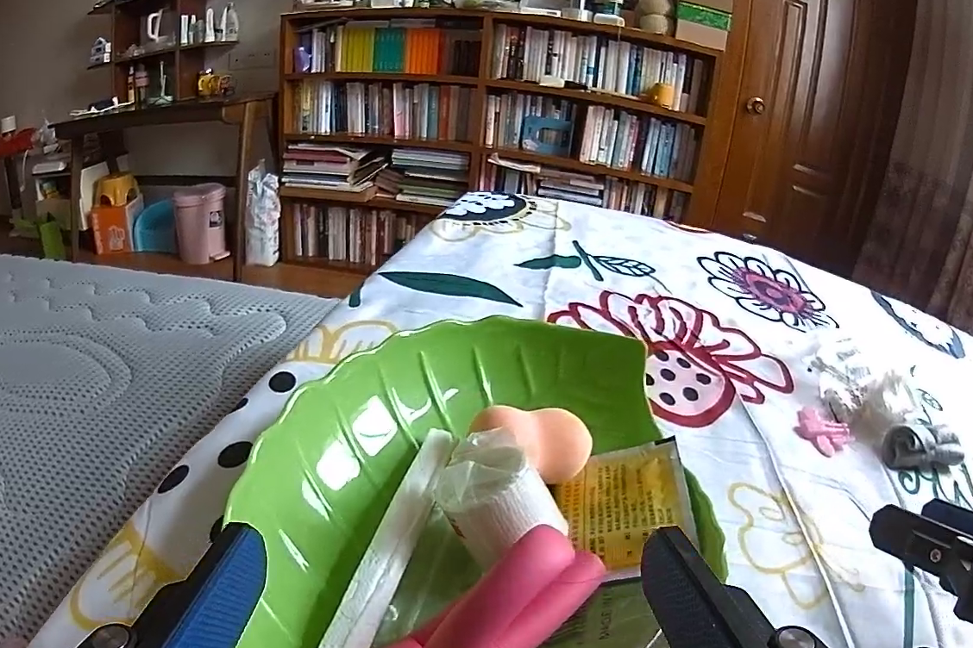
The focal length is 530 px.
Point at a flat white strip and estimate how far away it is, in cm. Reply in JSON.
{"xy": [385, 562], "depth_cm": 17.8}
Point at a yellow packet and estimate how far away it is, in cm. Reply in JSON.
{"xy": [630, 501], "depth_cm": 20.6}
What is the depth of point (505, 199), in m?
0.591
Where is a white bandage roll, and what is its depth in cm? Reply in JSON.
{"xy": [502, 501], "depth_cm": 17.4}
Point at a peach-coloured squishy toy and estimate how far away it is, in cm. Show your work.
Location: (540, 439)
Endpoints: (498, 405), (584, 466)
Span in the image = √((584 − 498)² + (466 − 405)²) = 105 px
Real span ≈ 4.7 cm
Distance = focal length × real span / span in the image = 530 × 4.7 / 105 = 23.7 cm
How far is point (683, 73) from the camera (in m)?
1.483
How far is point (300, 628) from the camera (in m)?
0.160
